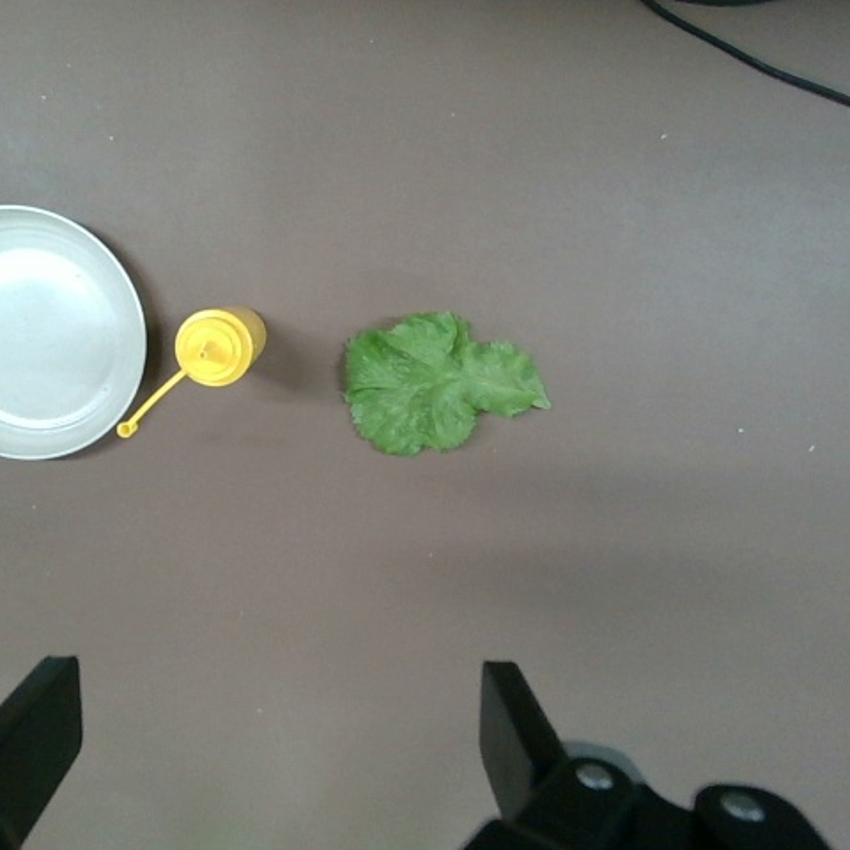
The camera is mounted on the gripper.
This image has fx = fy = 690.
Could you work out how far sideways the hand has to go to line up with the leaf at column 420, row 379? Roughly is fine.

9cm right

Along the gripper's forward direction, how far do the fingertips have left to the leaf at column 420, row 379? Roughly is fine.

40cm

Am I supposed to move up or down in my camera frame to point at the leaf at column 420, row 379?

up

